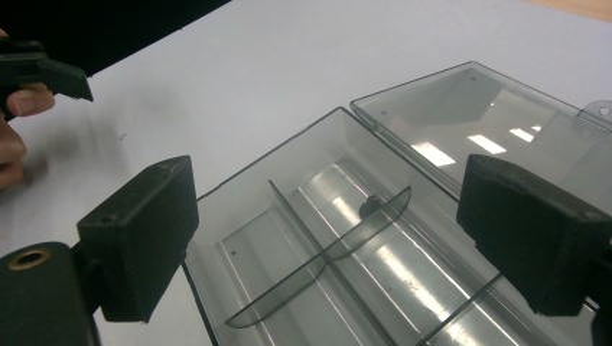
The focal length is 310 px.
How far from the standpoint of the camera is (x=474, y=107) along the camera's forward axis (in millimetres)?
225

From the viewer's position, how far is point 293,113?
26.5 centimetres

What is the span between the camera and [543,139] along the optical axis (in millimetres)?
198

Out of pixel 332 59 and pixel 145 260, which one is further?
pixel 332 59

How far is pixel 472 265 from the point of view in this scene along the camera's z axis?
0.533 ft

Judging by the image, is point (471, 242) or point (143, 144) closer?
point (471, 242)

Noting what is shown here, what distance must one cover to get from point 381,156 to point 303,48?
18.2 centimetres

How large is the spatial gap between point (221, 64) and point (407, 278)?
28.0 cm

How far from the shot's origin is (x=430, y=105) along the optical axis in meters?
0.236

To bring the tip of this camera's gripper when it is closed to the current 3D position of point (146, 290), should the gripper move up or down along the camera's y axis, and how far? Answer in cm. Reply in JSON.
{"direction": "down", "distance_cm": 2.0}

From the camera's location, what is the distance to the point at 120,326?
189mm

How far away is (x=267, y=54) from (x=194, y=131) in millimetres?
116

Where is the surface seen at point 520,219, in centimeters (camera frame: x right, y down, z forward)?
(5.0, 1.1, 7.3)

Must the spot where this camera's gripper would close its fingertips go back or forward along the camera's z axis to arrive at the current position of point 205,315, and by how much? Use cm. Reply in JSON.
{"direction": "forward", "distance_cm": 2.3}

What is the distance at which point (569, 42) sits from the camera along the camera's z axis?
0.241 m

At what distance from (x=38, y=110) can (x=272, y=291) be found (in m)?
0.245

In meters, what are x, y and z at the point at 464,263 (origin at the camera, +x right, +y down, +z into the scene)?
(0.084, 0.048, 0.165)

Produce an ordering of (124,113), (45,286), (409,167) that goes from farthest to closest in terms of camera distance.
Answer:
(124,113)
(409,167)
(45,286)

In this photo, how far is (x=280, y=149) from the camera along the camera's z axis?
18.3 cm

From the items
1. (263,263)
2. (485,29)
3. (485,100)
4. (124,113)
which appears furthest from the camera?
(124,113)

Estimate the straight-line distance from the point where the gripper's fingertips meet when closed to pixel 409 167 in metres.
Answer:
0.067

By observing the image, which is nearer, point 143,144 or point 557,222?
point 557,222

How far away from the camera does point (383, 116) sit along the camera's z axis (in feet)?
0.781

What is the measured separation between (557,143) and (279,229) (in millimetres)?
183

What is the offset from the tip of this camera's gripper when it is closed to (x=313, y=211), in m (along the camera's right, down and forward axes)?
(-0.003, 0.018, 0.092)

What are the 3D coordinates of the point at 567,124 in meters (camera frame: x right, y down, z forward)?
(0.169, -0.031, 0.200)

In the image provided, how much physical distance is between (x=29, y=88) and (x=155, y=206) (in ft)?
0.851
